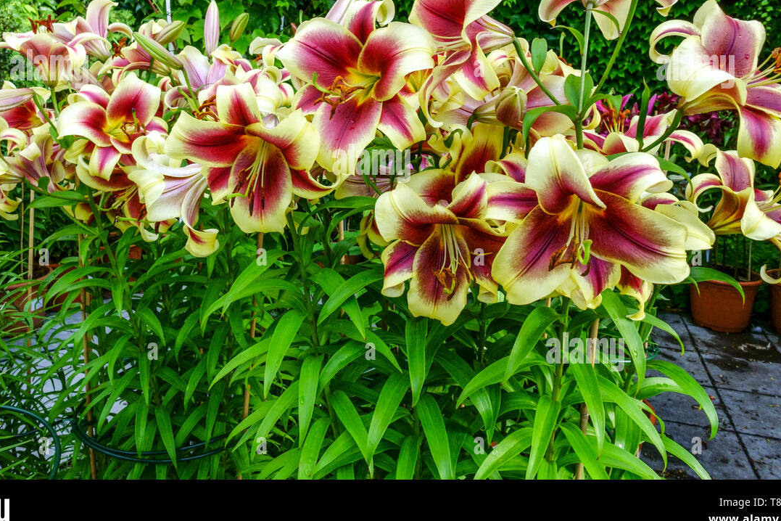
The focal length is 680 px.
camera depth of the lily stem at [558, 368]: 68.4 cm.
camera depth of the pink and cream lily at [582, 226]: 58.9 cm.
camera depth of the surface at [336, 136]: 65.7 cm.
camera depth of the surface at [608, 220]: 58.4 cm.
